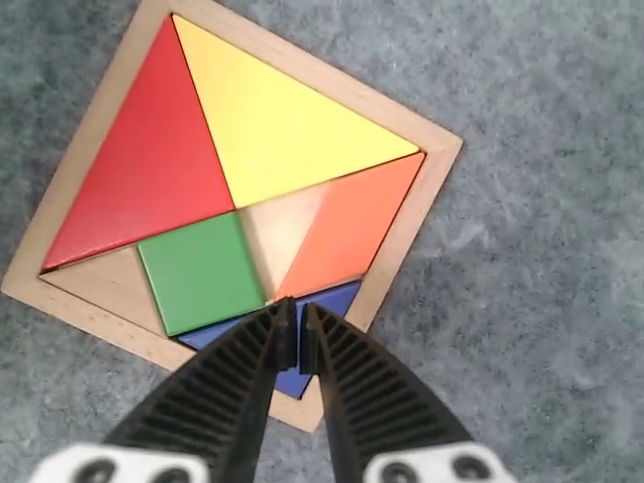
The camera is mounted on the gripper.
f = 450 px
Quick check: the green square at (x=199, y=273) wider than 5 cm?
no
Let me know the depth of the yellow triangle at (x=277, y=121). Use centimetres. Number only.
16.5
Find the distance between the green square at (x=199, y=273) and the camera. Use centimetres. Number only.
16.7
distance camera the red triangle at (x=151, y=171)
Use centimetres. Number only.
16.6
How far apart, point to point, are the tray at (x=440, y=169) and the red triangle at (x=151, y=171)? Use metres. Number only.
0.107
